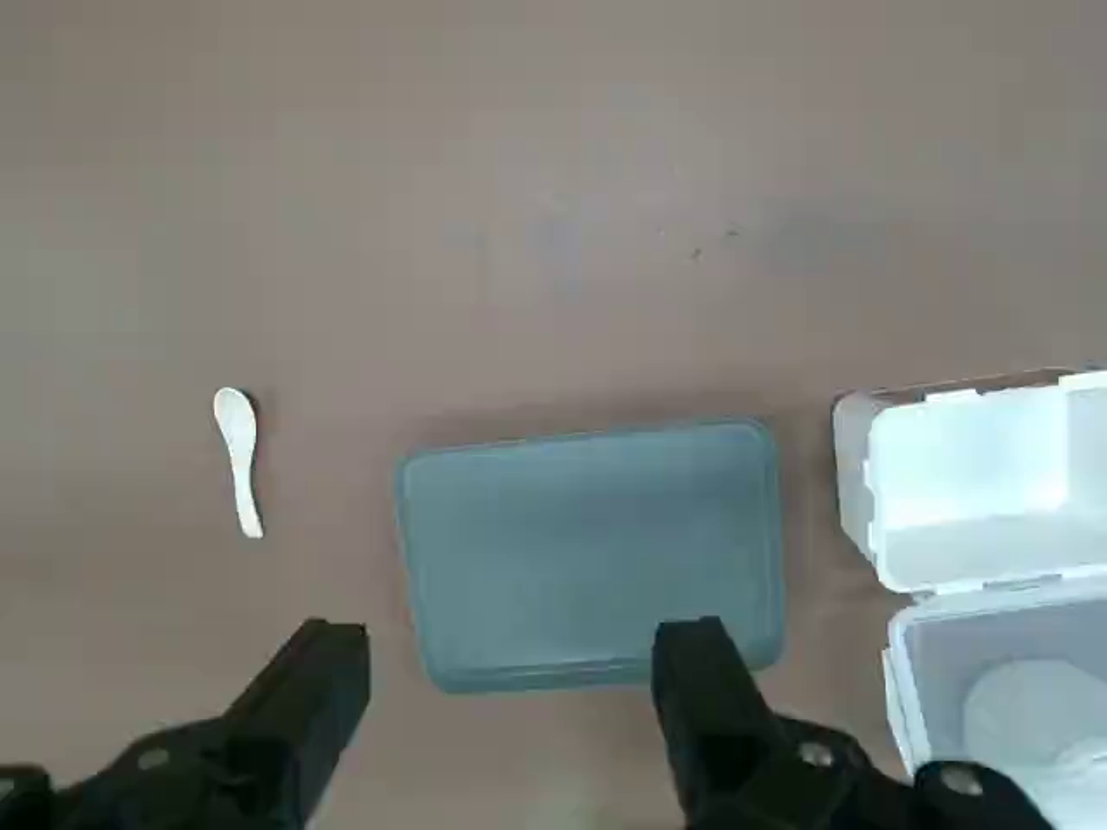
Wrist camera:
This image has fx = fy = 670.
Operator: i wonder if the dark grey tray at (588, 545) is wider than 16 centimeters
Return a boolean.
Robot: true
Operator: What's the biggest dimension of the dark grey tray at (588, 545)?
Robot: 35.5 centimeters
